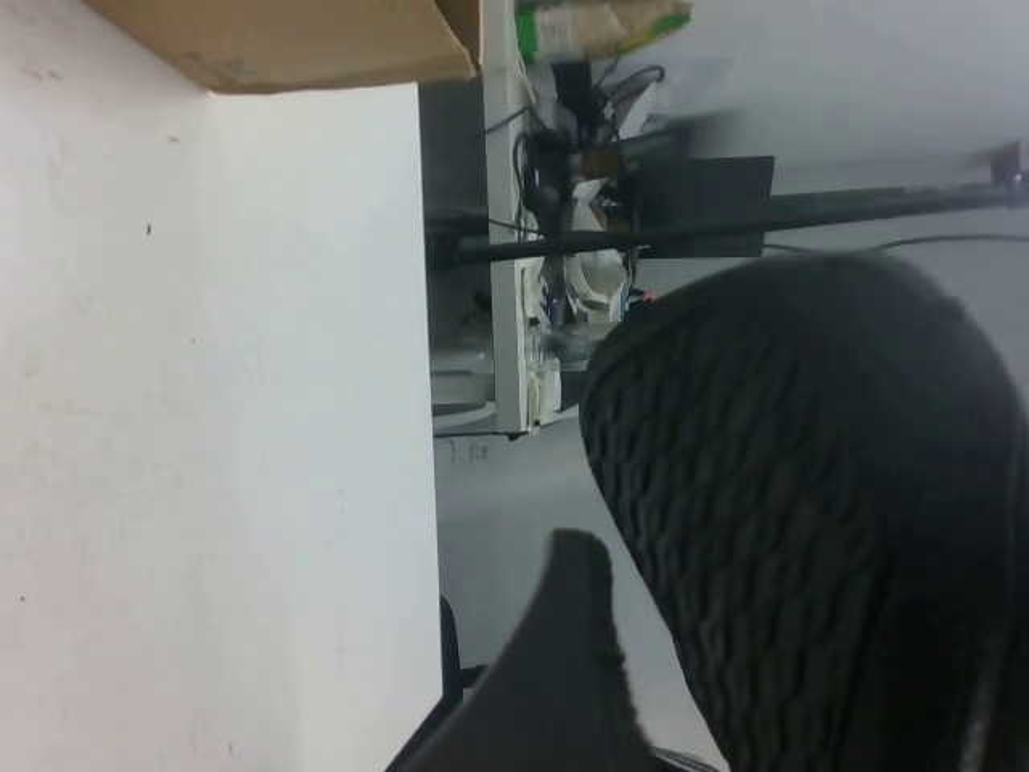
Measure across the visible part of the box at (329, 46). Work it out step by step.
Actual span ≈ 13.2 cm
Endpoints: (145, 46), (479, 46)
Span in the image = 479 − 145 = 334 px
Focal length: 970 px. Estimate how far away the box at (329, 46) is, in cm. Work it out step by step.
Depth = focal length × actual span / span in the image = 970 × 13.2 / 334 = 38.3 cm
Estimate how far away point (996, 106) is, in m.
1.831
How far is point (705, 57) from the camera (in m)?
1.671
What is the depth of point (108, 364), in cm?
35.3
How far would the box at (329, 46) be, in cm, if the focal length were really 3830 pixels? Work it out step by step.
Depth = focal length × actual span / span in the image = 3830 × 13.2 / 334 = 151.4 cm
